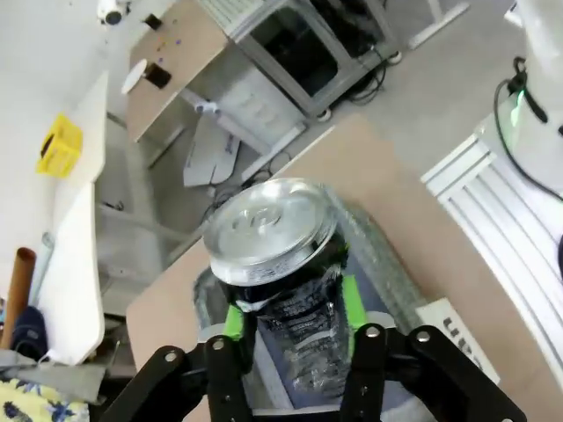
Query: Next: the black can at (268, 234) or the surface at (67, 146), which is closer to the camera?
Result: black can at (268, 234)
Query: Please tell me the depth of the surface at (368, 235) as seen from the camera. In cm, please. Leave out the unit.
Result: 29.8
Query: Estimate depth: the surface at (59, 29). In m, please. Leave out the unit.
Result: 1.768
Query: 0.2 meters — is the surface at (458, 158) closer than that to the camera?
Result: No.
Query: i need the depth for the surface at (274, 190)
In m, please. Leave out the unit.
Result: 0.137
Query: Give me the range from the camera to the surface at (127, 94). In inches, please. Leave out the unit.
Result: 58.2
